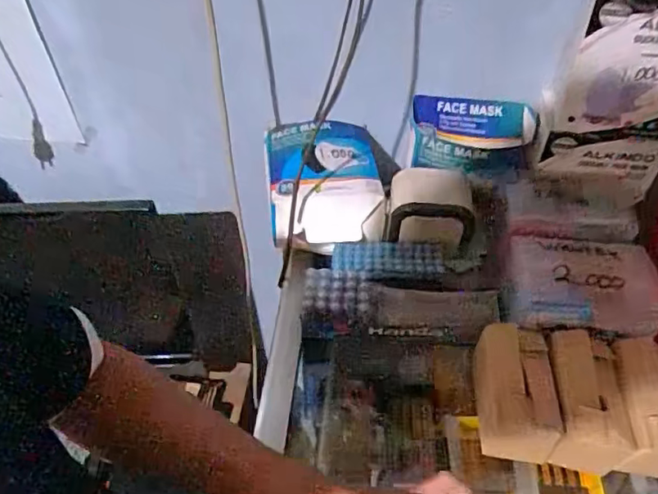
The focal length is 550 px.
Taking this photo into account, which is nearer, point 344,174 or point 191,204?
point 344,174

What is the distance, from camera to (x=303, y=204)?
1.893 feet

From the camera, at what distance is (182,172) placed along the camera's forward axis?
751 millimetres

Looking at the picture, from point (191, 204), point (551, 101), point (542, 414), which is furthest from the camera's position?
point (191, 204)

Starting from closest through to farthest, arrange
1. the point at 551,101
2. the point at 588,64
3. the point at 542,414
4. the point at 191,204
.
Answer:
the point at 542,414
the point at 588,64
the point at 551,101
the point at 191,204

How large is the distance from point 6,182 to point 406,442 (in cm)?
63.5

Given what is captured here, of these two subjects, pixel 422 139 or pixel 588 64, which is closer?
pixel 588 64

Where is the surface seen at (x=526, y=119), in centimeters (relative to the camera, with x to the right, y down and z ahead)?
(21.4, -13.7, 59.5)

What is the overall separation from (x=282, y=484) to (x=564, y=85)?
0.446 meters

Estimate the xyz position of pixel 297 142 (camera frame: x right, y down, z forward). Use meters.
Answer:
(-0.035, -0.118, 0.629)

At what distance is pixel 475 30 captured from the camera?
0.781m

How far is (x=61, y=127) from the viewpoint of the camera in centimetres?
70.3

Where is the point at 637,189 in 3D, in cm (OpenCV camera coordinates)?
(33.4, -6.2, 59.5)

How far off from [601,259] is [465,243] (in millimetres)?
126

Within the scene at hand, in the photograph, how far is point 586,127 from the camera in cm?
54.4

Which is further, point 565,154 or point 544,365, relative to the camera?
point 565,154

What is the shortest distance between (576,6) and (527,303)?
45.9 centimetres

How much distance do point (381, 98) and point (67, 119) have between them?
0.435 meters

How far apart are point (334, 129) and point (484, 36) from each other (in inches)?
12.44

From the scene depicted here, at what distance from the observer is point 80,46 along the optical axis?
2.058 ft

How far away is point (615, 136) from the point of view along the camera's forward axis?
1.801 feet

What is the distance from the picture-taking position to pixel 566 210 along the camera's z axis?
0.539m

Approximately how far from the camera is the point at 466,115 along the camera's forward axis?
615mm
